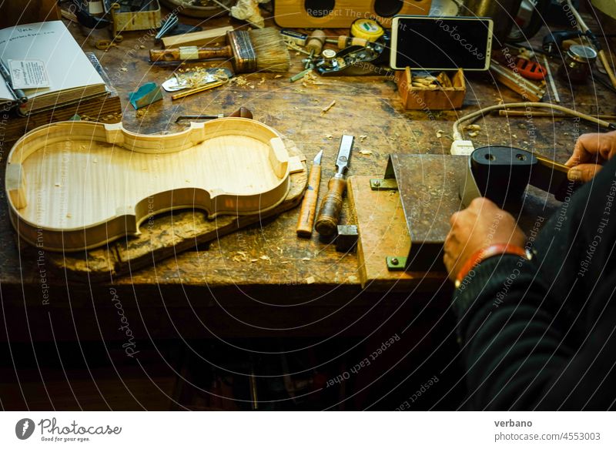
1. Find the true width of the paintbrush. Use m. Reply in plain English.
Best guess: 0.07 m.
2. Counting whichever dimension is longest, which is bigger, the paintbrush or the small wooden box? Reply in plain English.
I think the paintbrush.
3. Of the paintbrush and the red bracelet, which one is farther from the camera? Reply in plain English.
The paintbrush is the farther one.
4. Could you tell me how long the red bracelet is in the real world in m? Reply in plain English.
Around 0.08 m, longest side.
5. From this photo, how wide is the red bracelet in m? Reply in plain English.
0.01 m wide.
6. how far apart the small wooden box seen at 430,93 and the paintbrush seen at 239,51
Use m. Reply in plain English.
Around 0.32 m.
